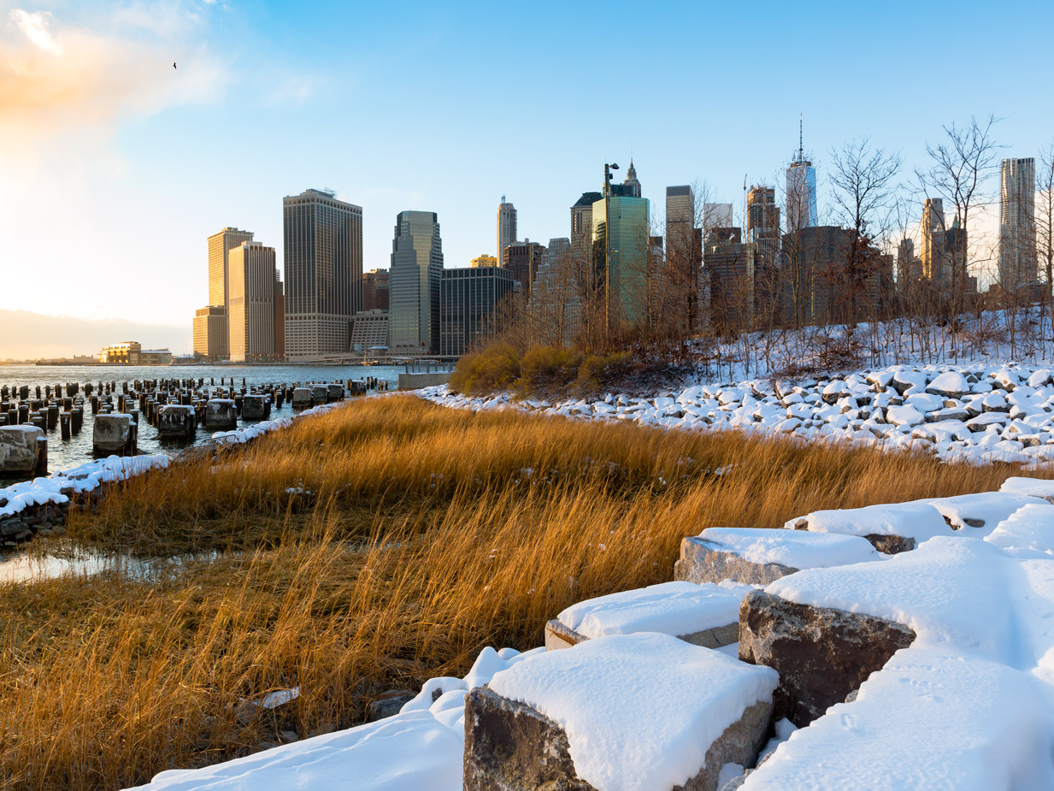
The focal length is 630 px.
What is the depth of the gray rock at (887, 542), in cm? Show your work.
Edge pixels: (865, 538), (916, 541)
Actual size ≈ 21.0 cm
Apparent size = √((916 - 865)² + (541 - 538)²) = 51 px
Depth = focal length · actual size / apparent size = 630 · 21.0 / 51 = 259.4 cm
